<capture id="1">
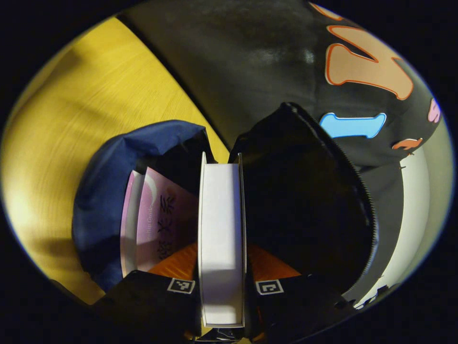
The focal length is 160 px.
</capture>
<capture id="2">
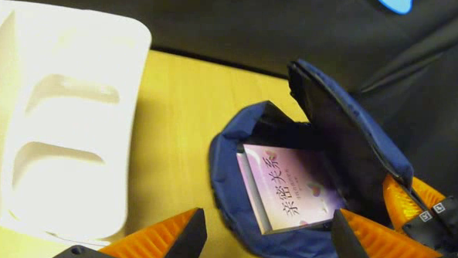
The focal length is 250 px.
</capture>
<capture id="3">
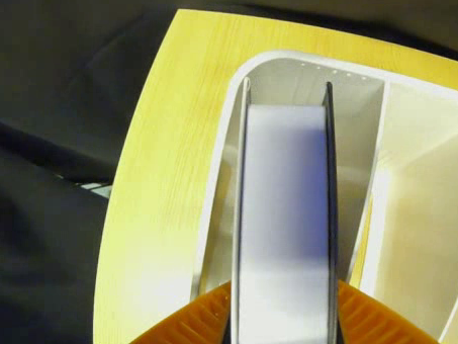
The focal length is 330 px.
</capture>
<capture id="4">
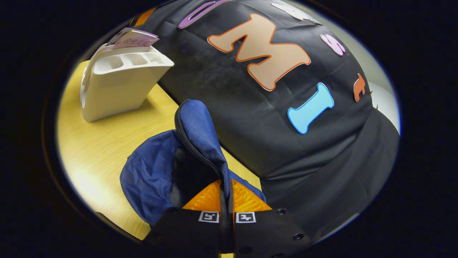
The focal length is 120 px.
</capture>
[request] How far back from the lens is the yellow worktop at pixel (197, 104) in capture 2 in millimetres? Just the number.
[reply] 476
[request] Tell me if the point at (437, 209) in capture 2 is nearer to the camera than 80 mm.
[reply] No
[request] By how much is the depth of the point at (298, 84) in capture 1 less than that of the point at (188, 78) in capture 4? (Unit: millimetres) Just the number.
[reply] 192
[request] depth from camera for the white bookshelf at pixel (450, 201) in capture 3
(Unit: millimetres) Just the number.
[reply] 201
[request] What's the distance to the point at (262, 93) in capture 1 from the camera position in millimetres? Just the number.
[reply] 311
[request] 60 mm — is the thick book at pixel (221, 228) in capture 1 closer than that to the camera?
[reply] No
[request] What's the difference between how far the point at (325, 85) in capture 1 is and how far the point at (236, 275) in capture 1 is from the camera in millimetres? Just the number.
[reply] 154
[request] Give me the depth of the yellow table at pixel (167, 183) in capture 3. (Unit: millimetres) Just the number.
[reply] 353
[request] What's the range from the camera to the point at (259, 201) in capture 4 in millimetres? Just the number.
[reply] 84
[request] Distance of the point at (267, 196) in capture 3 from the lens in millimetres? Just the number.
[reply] 120
